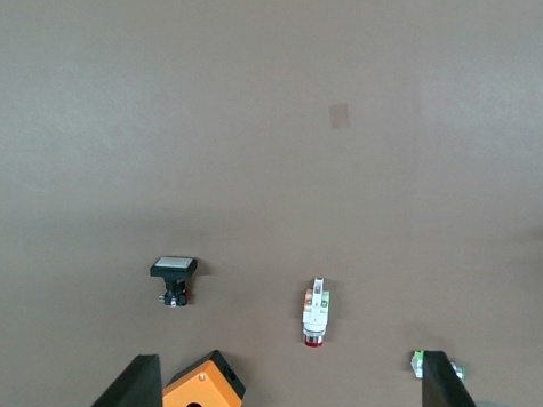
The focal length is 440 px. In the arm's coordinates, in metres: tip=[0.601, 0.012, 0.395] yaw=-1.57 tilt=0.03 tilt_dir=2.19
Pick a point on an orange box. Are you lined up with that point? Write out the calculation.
Orange box: pixel (202, 397)
Going straight down, the gripper lands at: (323, 210)
Offset right in the image ≈ -0.145 m
Offset up in the image ≈ -0.213 m
Image right, in the arm's axes = (cos(yaw), sin(yaw)) = (cos(-1.57), sin(-1.57)) = (0.001, -1.000)
Image up, in the arm's axes = (-sin(yaw), cos(yaw)) = (1.000, 0.001)
Move = offset right · image right + offset up · image up = -0.145 · (0.001, -1.000) + (-0.213) · (1.000, 0.001) = (-0.213, 0.145) m
Target = tip + move = (0.601, 0.012) + (-0.213, 0.145) = (0.388, 0.157) m
Distance to move = √((-0.213)² + 0.145²) = 0.258 m
Lined up (within 0.02 m)? 0.258 ≥ 0.02, so no
